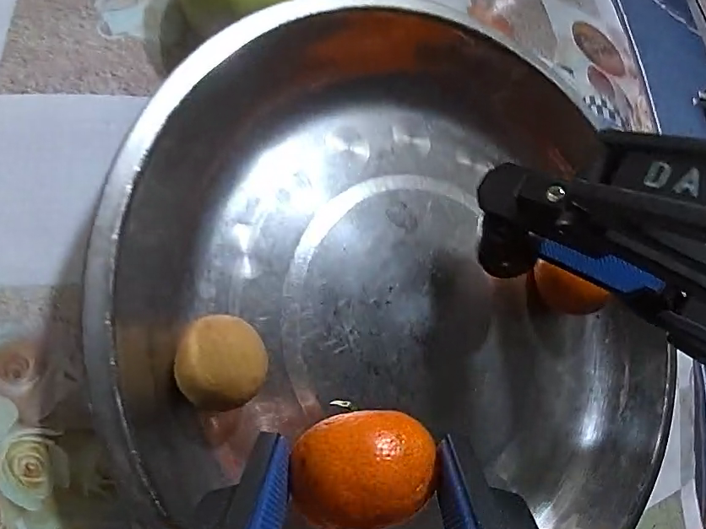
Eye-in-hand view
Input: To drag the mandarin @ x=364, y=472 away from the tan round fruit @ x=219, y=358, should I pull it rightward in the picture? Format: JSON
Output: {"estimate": "yes"}
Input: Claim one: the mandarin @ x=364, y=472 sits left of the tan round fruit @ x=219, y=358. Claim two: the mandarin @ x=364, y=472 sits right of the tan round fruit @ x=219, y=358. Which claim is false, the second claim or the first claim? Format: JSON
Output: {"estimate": "the first claim"}
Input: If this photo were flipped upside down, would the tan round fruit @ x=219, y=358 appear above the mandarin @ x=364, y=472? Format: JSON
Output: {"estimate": "no"}
